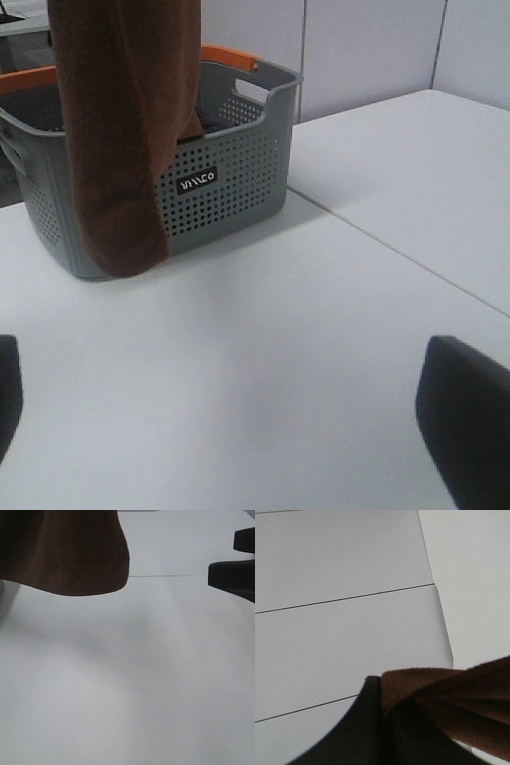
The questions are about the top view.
Comparing the grey basket seen at (x=242, y=159) and the spot at pixel (x=460, y=382), the more distant object is the grey basket seen at (x=242, y=159).
The spot at pixel (x=344, y=95) is at a depth of 99.2 centimetres.
The distance from the camera to the spot at pixel (x=277, y=120) is 58.0 centimetres.
Comparing how far the spot at pixel (x=182, y=293) and the spot at pixel (x=357, y=403) are from the camera, the farther is the spot at pixel (x=182, y=293).
Between the spot at pixel (x=364, y=83) and the spot at pixel (x=28, y=339), the one more in the foreground is the spot at pixel (x=28, y=339).
The spot at pixel (x=460, y=382) and the grey basket seen at (x=242, y=159) sit about 49.3 centimetres from each other.
Straight-line distance, the spot at pixel (x=277, y=120) to the spot at pixel (x=28, y=339): 34.0 centimetres.
